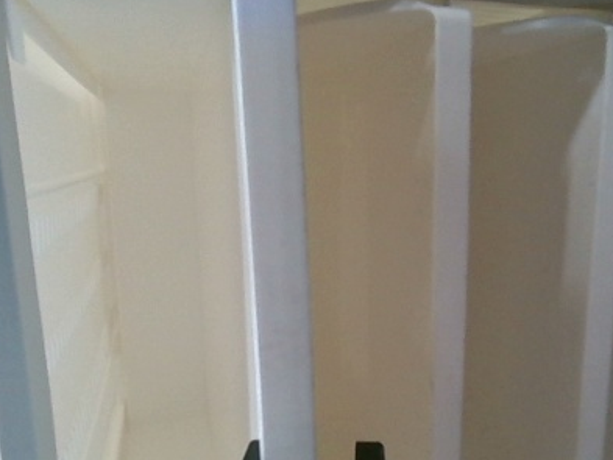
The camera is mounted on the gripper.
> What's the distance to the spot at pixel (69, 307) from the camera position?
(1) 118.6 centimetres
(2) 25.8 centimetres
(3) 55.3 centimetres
(2) 25.8 centimetres
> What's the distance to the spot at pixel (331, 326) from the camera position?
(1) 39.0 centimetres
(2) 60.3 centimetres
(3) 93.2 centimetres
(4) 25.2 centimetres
(4) 25.2 centimetres
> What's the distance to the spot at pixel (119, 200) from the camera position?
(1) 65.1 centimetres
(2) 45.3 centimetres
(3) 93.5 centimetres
(2) 45.3 centimetres
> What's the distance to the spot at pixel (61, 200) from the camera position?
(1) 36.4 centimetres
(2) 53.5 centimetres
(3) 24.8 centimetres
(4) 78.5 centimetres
(3) 24.8 centimetres
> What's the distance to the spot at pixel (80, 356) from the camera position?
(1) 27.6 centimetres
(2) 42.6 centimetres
(1) 27.6 centimetres
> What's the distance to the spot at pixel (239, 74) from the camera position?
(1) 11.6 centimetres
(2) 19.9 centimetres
(1) 11.6 centimetres
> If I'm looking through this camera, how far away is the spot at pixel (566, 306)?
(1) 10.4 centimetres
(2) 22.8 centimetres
(2) 22.8 centimetres
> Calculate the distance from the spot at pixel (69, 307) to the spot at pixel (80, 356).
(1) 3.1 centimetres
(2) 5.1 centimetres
(1) 3.1 centimetres
